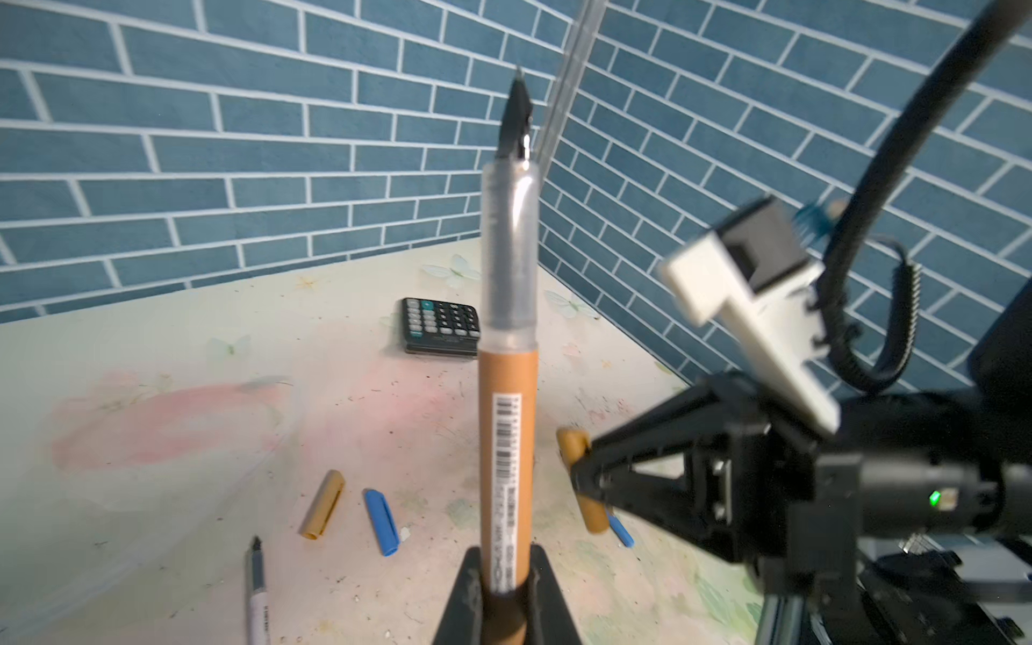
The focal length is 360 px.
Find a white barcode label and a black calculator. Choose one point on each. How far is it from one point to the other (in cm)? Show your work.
White barcode label: pixel (507, 404), depth ≈ 7.0 cm
Black calculator: pixel (438, 325), depth ≈ 52.3 cm
Difference across the image ≈ 10.3 cm
Depth difference = 52.3 - 7.0 = 45.3 cm
Straight-line distance = √(difference across the image² + depth difference²) = √(10.3² + 45.3²) = 46.5 cm
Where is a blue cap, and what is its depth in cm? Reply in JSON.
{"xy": [378, 507], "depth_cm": 34.2}
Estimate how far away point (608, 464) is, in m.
0.18
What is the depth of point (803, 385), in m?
0.14
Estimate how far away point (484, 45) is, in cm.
55.0
